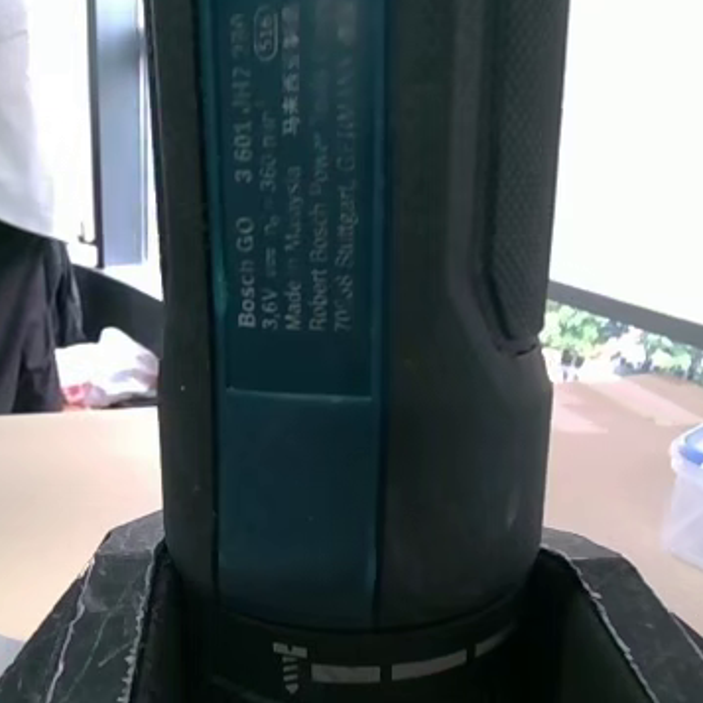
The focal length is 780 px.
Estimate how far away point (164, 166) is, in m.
0.063
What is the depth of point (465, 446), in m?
0.065
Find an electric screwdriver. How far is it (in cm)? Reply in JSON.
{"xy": [361, 130], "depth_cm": 5.8}
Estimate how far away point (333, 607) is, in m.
0.068
